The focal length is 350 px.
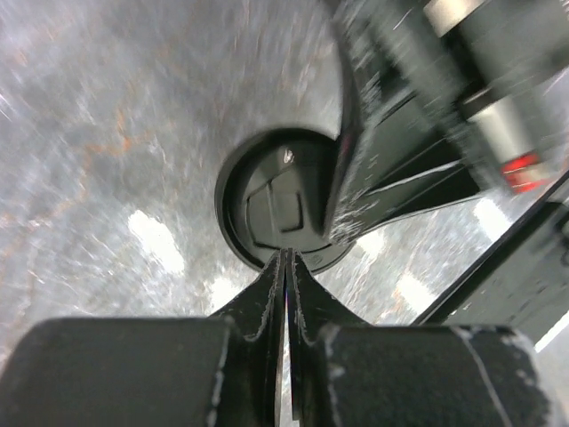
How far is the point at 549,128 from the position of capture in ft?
0.374

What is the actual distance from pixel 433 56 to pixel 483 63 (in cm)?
1.4

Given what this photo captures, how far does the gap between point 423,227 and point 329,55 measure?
0.582 ft

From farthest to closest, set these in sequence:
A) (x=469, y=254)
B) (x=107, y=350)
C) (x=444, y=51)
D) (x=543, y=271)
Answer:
(x=543, y=271)
(x=469, y=254)
(x=444, y=51)
(x=107, y=350)

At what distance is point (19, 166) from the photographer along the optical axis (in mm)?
240

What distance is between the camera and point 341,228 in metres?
0.177

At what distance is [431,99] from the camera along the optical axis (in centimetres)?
11.3

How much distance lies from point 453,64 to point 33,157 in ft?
0.876

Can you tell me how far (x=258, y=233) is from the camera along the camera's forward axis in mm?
183

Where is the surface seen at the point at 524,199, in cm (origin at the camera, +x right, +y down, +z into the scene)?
(24.2, -1.6, 35.6)

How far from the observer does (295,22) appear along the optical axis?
10.57 inches

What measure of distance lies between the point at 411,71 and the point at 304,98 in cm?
18.4

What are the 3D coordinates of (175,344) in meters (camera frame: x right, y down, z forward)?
(-0.011, 0.012, 0.033)

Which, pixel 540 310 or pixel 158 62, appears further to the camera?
pixel 540 310

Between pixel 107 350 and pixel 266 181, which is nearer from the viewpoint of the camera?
pixel 107 350

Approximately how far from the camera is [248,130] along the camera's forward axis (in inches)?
10.82

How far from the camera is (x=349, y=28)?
0.320 feet

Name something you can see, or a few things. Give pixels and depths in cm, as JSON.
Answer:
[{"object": "lid", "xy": [271, 209], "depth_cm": 18.2}]
